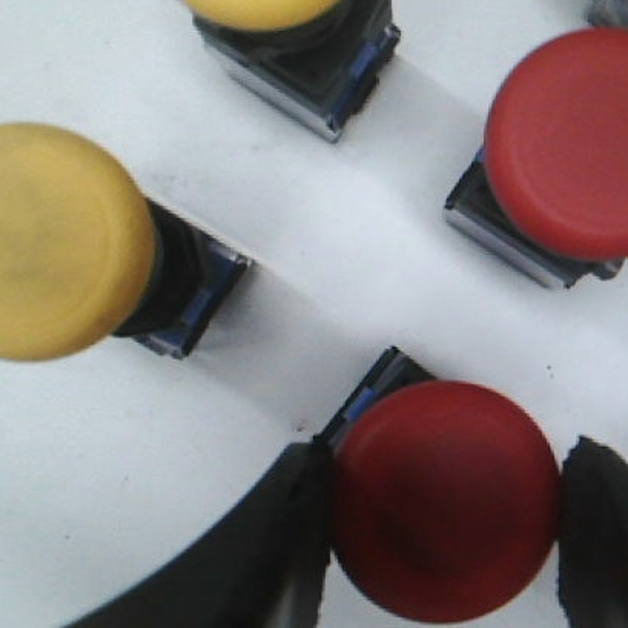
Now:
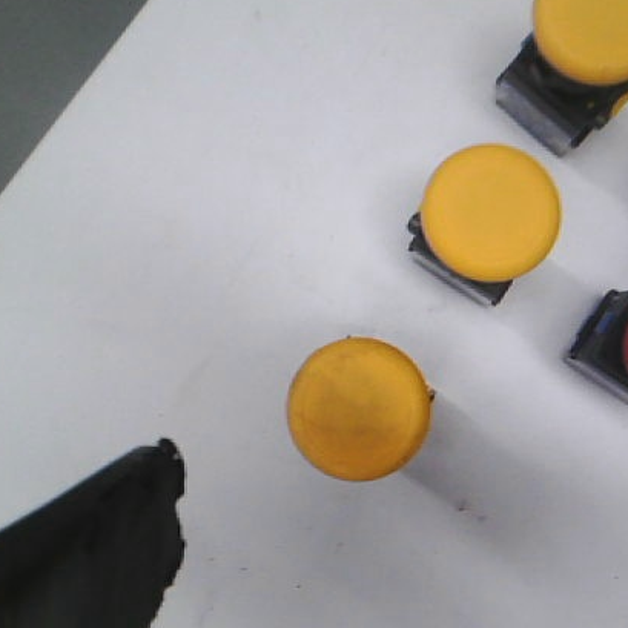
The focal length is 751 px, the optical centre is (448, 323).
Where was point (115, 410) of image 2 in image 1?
out of view
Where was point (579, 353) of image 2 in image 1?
[458, 200]
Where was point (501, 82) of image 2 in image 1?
out of view
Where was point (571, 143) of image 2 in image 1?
out of view
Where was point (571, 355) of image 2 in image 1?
[448, 204]
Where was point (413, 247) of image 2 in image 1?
[198, 34]
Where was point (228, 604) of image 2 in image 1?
out of view
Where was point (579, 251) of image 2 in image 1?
[470, 63]
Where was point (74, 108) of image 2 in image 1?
out of view
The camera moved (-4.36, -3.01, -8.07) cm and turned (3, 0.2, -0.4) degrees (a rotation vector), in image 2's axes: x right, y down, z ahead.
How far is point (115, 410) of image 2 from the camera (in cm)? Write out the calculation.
Same point in image 1: out of view, so can't triangulate
Depth by eye ≈ 26.7 cm
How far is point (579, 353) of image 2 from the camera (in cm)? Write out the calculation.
Same point in image 1: (458, 200)
Lens distortion: small
With the camera's turn undone = (458, 200) rotated by (-3, -0.2, 0.4) degrees = (456, 240)
Parallax in x = 456 - 579 = -123 px
Pixels from centre = 456 - 448 = 8 px
Depth = (focal length * move right - pixels from centre * move ahead) / parallax = (751 * (-4.36) - 8 * (-8.07)) / (-123) = (-3274.36 - (-64.56)) / (-123) = -3209.8 / (-123) = 26.1 cm
